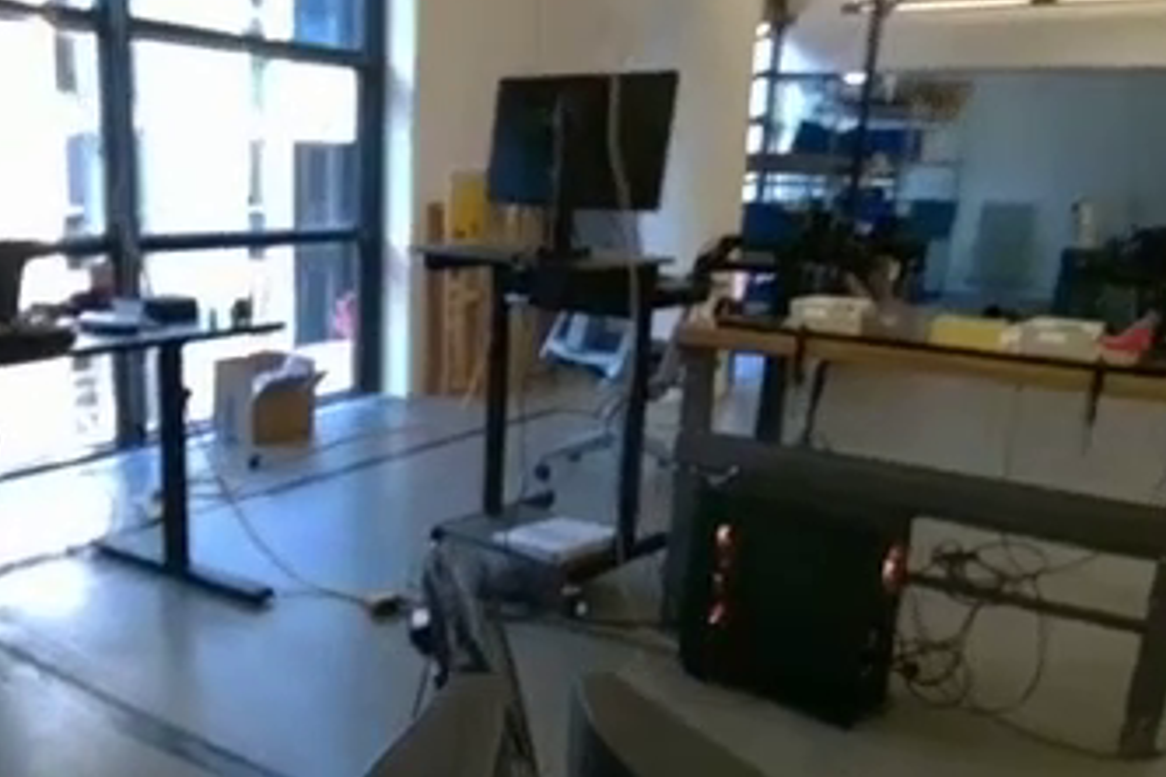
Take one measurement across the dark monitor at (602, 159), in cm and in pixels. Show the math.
Actual span ≈ 49.5 cm
Opposite edges: (491, 159), (667, 159)
Span in pixels = 667 - 491 = 176 px
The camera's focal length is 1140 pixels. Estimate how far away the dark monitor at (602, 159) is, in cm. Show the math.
Depth = focal length × actual span / span in pixels = 1140 × 49.5 / 176 = 320.6 cm
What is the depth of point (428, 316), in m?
5.570
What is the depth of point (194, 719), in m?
2.541
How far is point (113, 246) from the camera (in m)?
4.300
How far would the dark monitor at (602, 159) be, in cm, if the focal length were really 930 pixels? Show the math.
Depth = focal length × actual span / span in pixels = 930 × 49.5 / 176 = 261.6 cm
